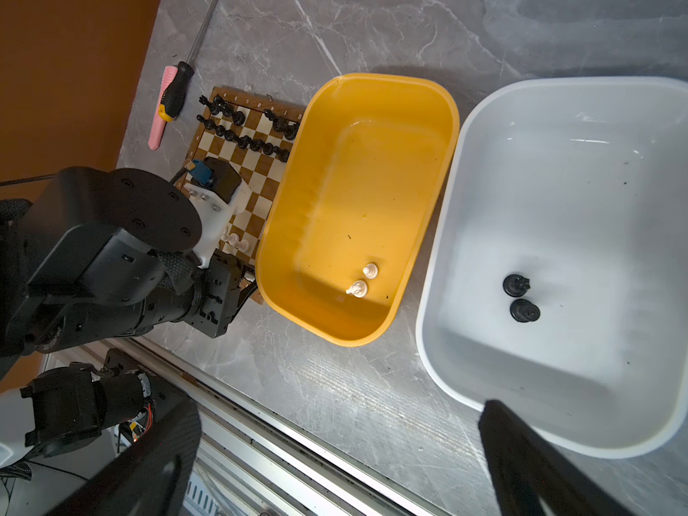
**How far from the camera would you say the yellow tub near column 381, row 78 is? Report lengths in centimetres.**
Approximately 28.2 cm.

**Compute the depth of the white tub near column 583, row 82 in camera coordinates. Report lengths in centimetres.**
About 21.6 cm.

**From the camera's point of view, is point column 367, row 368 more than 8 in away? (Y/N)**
Y

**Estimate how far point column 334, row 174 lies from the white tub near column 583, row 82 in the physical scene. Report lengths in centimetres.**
24.2 cm or so.

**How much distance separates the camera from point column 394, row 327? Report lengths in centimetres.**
31.7 cm from the camera.

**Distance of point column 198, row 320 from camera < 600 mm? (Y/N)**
Y

